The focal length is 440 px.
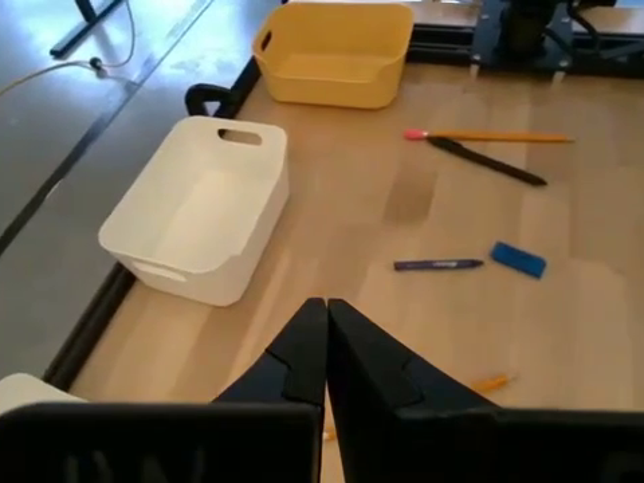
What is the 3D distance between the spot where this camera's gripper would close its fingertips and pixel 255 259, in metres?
0.349

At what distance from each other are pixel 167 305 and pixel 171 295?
1.1 cm

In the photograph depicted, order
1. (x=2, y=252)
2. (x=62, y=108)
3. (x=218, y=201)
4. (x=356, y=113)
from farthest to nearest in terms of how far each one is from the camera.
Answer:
(x=62, y=108)
(x=2, y=252)
(x=356, y=113)
(x=218, y=201)

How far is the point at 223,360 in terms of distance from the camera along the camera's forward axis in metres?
0.407

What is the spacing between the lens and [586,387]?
374 mm

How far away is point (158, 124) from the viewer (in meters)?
1.945

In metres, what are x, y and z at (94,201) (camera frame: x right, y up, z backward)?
(-0.918, 0.160, -1.678)

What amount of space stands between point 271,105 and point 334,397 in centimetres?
58.9

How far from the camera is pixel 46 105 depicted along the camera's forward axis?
210.4 cm

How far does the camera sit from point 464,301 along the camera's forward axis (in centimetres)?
42.7

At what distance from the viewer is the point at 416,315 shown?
1.382ft

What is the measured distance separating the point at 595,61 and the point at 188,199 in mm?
555

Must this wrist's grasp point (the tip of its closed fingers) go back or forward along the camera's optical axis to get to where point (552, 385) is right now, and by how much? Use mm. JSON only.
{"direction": "forward", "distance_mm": 267}

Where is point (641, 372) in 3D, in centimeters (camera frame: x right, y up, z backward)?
(26.4, -10.9, -37.8)

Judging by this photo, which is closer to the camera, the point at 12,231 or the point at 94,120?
the point at 12,231

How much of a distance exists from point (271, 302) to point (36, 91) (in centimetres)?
243.7

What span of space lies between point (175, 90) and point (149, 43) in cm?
54.2

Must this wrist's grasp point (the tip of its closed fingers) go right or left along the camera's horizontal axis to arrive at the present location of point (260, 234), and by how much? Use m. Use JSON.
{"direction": "left", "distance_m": 0.066}

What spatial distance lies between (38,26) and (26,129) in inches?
43.46

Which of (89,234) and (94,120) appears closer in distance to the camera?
(89,234)

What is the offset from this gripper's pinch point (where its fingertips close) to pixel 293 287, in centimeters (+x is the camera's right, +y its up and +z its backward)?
(-3.2, -2.8, -34.0)

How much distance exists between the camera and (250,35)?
92.10 inches

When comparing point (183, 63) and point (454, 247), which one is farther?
point (183, 63)

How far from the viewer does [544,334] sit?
1.321 feet

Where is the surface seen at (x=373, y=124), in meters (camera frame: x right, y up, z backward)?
(0.067, 0.156, -0.587)

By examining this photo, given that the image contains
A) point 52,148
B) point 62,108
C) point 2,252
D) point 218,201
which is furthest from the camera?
point 62,108

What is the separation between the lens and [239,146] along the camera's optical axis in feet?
1.679
